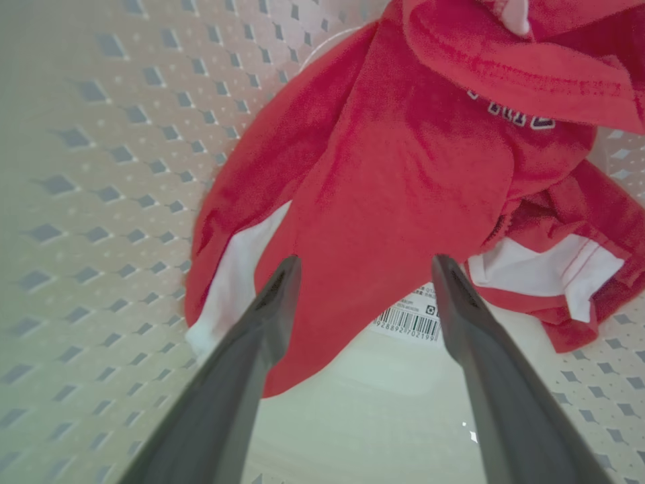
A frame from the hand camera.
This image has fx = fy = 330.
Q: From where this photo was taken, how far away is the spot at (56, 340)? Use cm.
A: Roughly 9.8 cm.
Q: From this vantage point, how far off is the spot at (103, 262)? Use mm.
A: Roughly 108 mm.
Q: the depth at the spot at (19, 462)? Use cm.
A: Roughly 9.0 cm.
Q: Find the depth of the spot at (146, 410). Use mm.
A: Roughly 139 mm.
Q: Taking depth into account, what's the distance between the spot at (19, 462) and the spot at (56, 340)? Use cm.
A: Roughly 3.3 cm.
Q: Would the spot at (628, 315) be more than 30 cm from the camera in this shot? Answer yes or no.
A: No.
